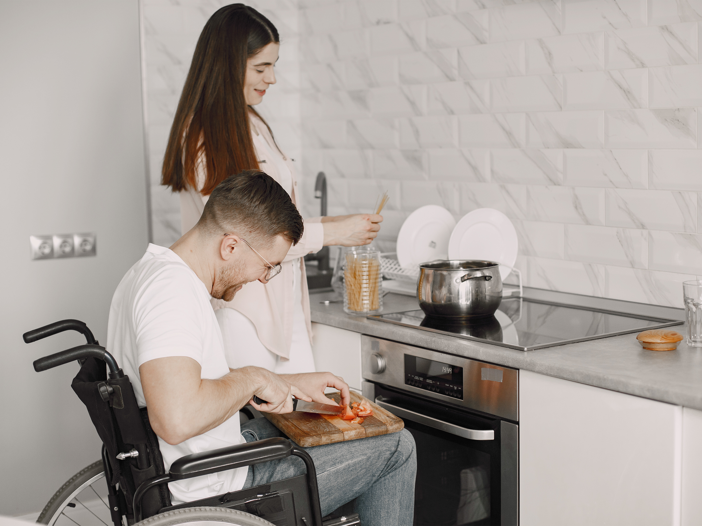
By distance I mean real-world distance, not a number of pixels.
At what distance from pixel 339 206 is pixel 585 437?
1853 millimetres

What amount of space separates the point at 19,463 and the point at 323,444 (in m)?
1.73

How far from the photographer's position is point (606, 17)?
2171mm

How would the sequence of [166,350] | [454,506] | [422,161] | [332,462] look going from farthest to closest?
[422,161] → [454,506] → [332,462] → [166,350]

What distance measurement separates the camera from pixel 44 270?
2857 millimetres

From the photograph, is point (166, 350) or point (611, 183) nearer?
point (166, 350)

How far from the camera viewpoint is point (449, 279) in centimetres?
209

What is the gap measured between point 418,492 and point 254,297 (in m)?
0.75

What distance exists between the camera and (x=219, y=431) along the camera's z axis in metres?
1.61

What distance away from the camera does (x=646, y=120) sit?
82.8 inches

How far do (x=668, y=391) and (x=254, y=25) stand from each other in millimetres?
1472

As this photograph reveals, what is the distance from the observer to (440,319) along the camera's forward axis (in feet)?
7.29

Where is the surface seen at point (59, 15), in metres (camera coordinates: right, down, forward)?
(-1.07, -0.91, 2.79)

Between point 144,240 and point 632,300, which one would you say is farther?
point 144,240

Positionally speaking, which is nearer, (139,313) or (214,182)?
(139,313)

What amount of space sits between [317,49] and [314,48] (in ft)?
0.09

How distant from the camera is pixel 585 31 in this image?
7.32 feet

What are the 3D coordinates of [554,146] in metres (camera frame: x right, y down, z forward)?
(0.64, -0.36, 2.36)

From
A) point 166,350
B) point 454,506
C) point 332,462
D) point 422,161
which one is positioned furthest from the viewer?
point 422,161

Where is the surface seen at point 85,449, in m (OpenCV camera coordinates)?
(-1.05, 0.74, 3.00)

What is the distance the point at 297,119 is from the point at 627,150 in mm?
1717

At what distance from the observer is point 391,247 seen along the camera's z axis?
2999 mm

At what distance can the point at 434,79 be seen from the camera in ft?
9.05
